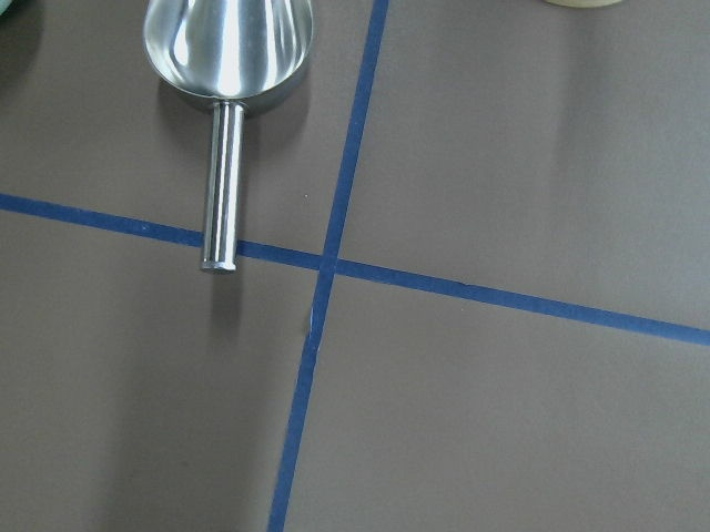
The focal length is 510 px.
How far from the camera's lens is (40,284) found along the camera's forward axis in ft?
1.044

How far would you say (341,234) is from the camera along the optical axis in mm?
329

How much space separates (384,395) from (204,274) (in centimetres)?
13.6

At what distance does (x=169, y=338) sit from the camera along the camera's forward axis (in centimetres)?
31.9

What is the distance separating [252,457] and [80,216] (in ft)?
0.607

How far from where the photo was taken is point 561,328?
0.331 metres

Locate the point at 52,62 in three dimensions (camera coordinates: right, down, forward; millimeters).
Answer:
(-195, -130, 329)

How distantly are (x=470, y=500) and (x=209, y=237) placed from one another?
0.226m

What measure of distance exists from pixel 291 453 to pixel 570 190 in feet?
0.811

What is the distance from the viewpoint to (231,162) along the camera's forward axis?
0.280 m

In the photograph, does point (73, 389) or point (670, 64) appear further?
point (670, 64)

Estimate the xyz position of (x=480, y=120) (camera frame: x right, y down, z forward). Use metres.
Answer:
(0.082, -0.095, 0.339)

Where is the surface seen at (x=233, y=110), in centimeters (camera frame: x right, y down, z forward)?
(-6.8, -8.6, 28.6)

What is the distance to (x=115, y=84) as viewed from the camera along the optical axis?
0.330 meters

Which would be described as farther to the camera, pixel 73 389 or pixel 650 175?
pixel 650 175

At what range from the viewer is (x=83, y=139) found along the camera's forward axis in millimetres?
326

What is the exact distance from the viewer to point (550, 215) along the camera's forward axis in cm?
33.6

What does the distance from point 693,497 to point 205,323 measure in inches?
13.02

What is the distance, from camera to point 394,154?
1.097 feet

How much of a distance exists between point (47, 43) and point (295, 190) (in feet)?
0.612

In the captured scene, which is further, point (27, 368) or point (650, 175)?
point (650, 175)
